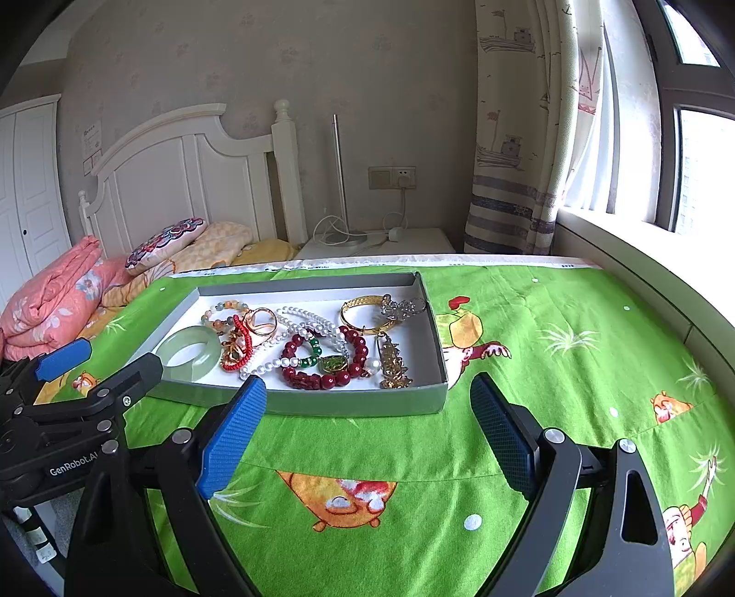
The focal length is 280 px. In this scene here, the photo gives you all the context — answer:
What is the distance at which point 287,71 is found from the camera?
0.773 metres

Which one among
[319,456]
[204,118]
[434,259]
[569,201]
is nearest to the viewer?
[319,456]

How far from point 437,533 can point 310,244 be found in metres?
0.981

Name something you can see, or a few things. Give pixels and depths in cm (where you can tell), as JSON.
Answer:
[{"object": "pearl strand", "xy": [313, 324]}, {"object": "dark red bead bracelet", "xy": [328, 381]}, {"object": "window sill", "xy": [620, 239]}, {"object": "gold bangle", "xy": [368, 312]}, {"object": "pale green jade bangle", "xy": [187, 352]}, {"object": "green cartoon cloth", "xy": [551, 368], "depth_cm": 20.7}]

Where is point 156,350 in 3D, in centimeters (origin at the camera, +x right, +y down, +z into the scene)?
(-23.1, 5.0, 24.1)

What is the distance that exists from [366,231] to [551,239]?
0.697 meters

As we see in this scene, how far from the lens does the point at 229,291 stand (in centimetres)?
33.4

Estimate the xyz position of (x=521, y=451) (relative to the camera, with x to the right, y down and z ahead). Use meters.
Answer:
(0.043, 0.041, 0.063)

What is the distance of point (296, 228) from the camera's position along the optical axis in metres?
1.056

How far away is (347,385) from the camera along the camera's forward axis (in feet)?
0.707

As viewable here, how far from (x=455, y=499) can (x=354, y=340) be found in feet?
0.516

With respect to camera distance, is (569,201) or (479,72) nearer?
(569,201)

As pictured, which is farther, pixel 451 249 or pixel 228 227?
pixel 228 227

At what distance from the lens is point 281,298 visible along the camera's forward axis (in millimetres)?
329

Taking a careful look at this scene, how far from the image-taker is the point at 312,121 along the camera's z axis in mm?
883

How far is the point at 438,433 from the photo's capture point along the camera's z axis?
0.173 m

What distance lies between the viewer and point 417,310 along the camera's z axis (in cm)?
26.3

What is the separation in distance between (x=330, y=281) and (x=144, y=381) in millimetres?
236
